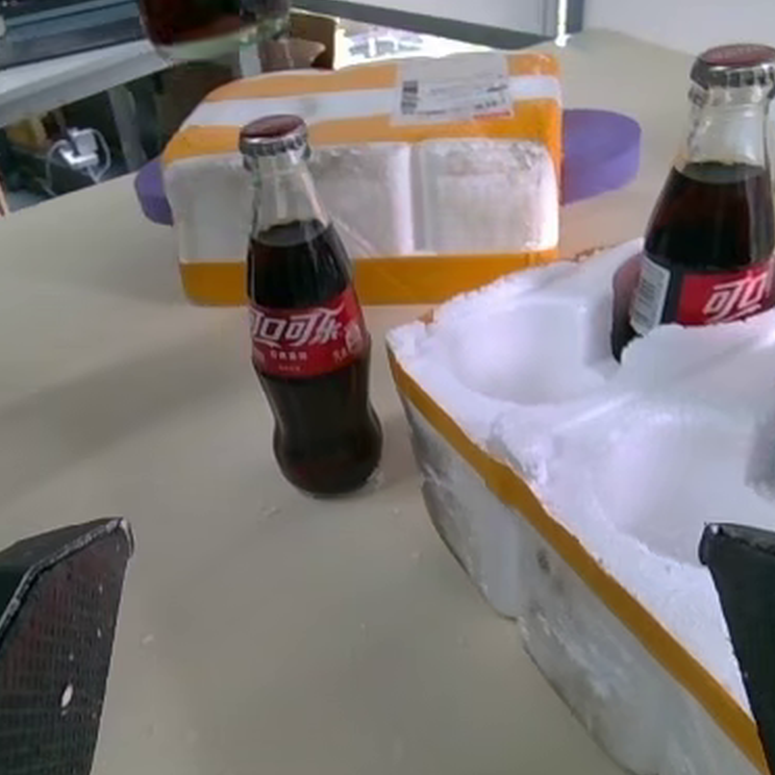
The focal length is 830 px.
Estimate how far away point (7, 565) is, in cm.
7.9
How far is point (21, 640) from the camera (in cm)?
7.0
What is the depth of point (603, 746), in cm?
28.4
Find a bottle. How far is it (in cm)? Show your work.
Position in the image: (309, 326)
Edge pixels: (281, 117), (329, 493)
Size in pixels = √((329 - 281)² + (493 - 117)²) = 379 px
Actual size ≈ 17.2 cm
Distance from the camera = focal length × actual size / size in pixels = 830 × 17.2 / 379 = 37.7 cm
